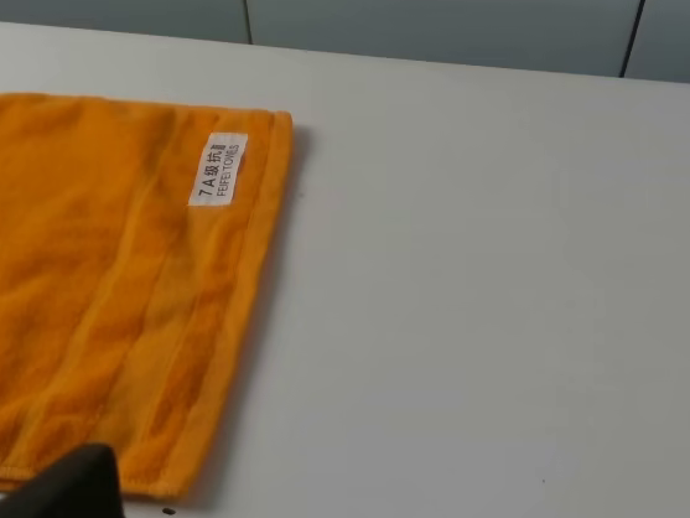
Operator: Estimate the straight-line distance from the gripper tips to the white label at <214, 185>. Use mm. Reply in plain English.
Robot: Approximately 431 millimetres.
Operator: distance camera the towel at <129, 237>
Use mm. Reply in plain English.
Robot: The depth is 488 millimetres.
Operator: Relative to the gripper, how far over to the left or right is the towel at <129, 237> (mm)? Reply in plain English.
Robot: Should be 158 millimetres left.
